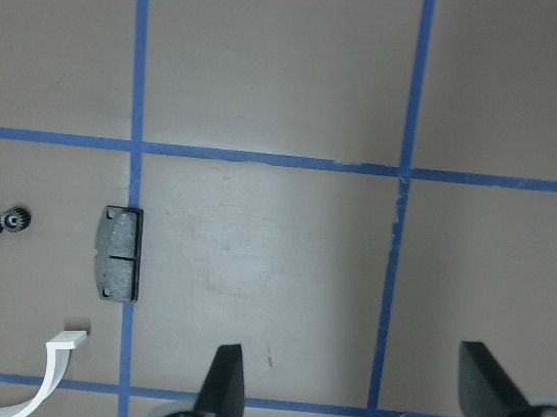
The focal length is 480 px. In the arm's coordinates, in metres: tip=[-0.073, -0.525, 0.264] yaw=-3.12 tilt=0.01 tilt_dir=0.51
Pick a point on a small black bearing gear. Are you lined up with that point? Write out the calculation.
Small black bearing gear: at (16, 218)
Going straight down, the gripper lands at: (330, 220)
Error right in the image ~ -0.284 m
Error up in the image ~ 0.009 m
Image right, in the arm's axes = (cos(yaw), sin(yaw)) = (cos(-3.12), sin(-3.12)) = (-1.000, -0.022)
Image up, in the arm's axes = (-sin(yaw), cos(yaw)) = (0.022, -1.000)
Move = error right * image right + error up * image up = -0.284 * (-1.000, -0.022) + 0.009 * (0.022, -1.000) = (0.284, -0.003) m
Goal = tip + move = (-0.073, -0.525) + (0.284, -0.003) = (0.211, -0.528) m
Distance to move = sqrt(0.284**2 + (-0.003)**2) = 0.284 m
Lined up (within 0.02 m)? 0.284 >= 0.02, so no
